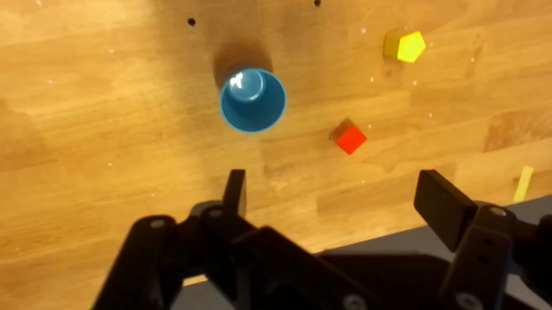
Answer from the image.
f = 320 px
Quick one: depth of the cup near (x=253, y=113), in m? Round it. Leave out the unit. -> 0.44
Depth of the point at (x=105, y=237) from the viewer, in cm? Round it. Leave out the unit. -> 52
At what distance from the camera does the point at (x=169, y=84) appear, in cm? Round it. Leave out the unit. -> 43
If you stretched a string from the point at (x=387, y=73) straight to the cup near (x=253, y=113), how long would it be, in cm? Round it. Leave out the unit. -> 22
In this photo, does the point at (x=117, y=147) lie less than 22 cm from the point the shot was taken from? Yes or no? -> no
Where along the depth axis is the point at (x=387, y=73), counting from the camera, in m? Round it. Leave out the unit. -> 0.48
